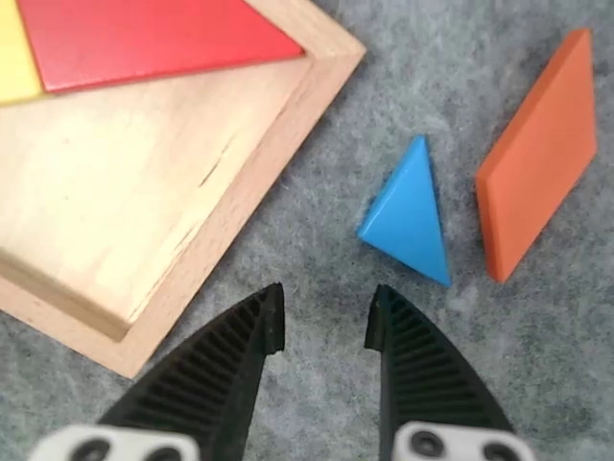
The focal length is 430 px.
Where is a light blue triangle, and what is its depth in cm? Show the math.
Location: (410, 215)
Endpoints: (362, 222), (437, 210)
Apparent size = sqrt((437 - 362)^2 + (222 - 210)^2) = 76 px
Real size ≈ 2.3 cm
Depth = focal length * real size / apparent size = 430 * 2.3 / 76 = 13.0 cm
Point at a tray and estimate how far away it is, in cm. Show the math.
Location: (144, 164)
Endpoints: (68, 94), (247, 220)
Apparent size = sqrt((247 - 68)^2 + (220 - 94)^2) = 219 px
Real size ≈ 6.0 cm
Depth = focal length * real size / apparent size = 430 * 6.0 / 219 = 11.8 cm
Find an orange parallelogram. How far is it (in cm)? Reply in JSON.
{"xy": [538, 155], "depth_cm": 12.4}
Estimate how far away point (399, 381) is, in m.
0.09
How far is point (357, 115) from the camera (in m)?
0.13
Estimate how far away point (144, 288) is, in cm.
13.6
